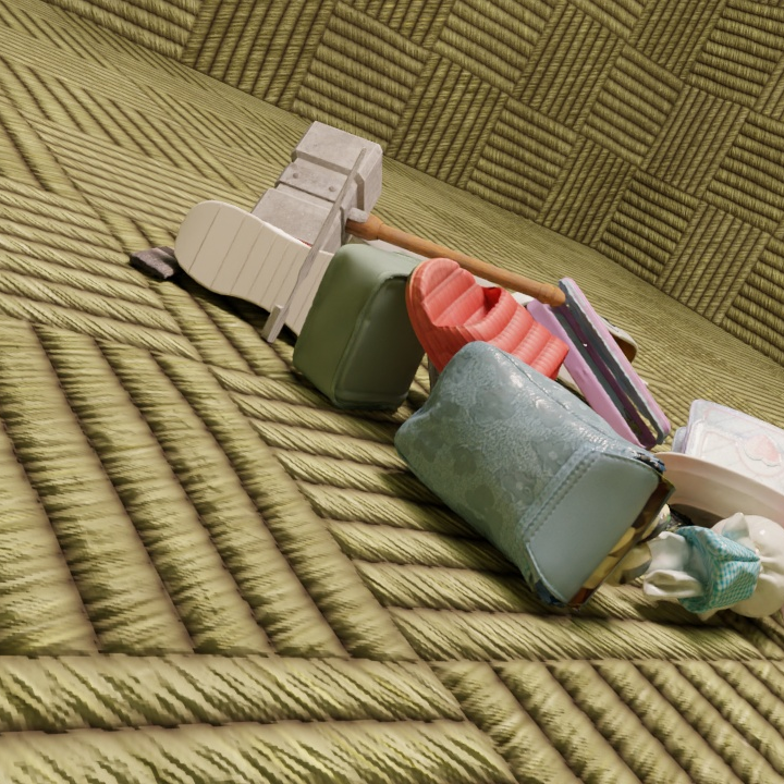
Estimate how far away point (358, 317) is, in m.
0.778
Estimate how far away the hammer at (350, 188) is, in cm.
103.0
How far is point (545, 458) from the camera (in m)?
0.628
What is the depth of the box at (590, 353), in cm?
112.1
